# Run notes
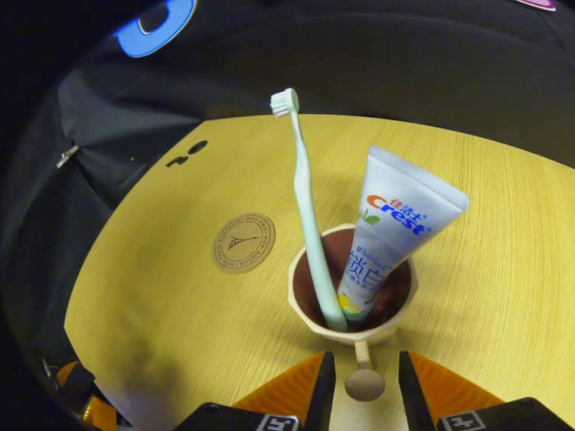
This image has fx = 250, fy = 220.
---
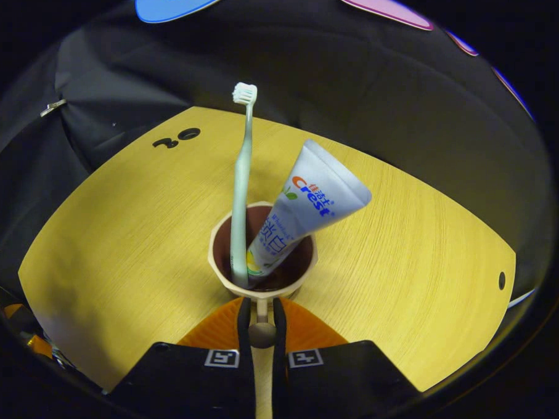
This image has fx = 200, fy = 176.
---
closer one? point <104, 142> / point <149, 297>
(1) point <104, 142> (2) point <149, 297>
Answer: 2
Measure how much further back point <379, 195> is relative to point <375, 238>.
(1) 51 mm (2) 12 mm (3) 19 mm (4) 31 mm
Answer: 1
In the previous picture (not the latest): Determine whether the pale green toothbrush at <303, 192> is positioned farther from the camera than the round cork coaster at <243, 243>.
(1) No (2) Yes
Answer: 1
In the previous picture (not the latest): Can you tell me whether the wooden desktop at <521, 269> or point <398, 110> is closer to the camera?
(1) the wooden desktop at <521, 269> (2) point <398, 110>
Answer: 1
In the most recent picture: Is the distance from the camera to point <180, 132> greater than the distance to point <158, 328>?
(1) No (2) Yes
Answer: 2
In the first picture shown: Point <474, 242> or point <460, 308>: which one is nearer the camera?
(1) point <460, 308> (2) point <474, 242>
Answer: 1
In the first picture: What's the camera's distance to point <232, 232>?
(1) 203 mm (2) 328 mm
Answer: 2
